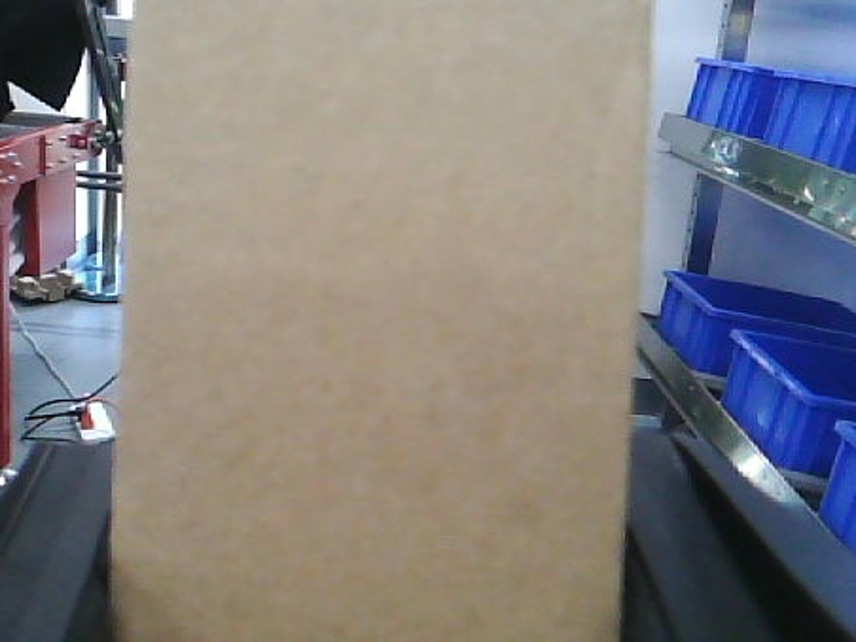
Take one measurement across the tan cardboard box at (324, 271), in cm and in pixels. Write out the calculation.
Real size ≈ 4.4 cm
Opposite edges: (127, 264), (636, 284)
Size in pixels = √((636 − 127)² + (284 − 264)²) = 509 px
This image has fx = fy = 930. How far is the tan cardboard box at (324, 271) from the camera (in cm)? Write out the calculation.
Depth = focal length × real size / size in pixels = 930 × 4.4 / 509 = 8.0 cm
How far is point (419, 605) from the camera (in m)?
0.081
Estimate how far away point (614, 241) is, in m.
0.079
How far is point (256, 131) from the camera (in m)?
0.079
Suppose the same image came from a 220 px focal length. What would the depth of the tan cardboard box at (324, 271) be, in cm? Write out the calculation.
Depth = focal length × real size / size in pixels = 220 × 4.4 / 509 = 1.9 cm
